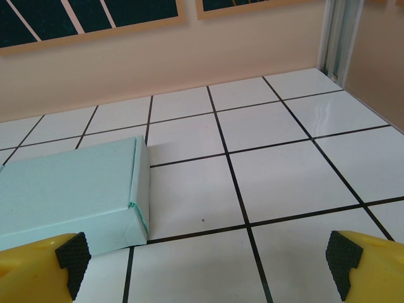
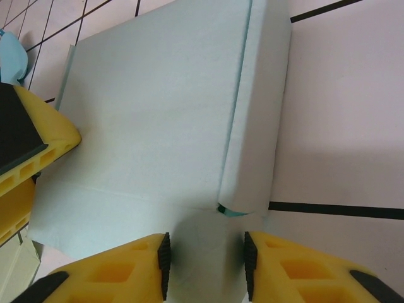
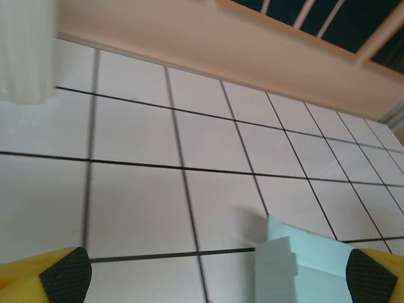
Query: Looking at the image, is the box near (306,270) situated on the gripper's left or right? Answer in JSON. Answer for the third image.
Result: {"value": "right"}
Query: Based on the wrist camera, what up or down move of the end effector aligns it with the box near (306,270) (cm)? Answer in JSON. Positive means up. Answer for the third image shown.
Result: {"up_cm": -16.7}
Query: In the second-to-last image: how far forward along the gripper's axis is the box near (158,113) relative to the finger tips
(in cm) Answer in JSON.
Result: {"value_cm": 4.5}
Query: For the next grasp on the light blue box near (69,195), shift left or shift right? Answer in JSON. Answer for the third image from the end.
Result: {"value": "left"}
